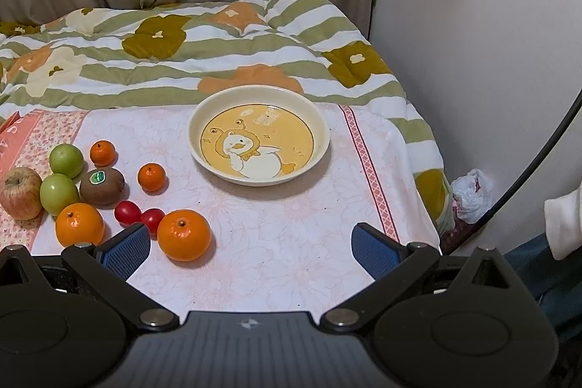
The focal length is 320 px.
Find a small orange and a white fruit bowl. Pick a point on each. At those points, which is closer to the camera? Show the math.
Small orange: at (183, 233), depth: about 31.2 cm
White fruit bowl: at (254, 136), depth: about 46.5 cm
Comparison: 31.2 < 46.5
Closer: small orange
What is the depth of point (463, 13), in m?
0.740
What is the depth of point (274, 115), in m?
0.495
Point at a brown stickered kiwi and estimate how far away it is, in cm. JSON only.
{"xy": [101, 187], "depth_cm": 36.3}
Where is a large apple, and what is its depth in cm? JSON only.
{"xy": [19, 187], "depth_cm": 32.6}
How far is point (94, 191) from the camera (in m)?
0.362
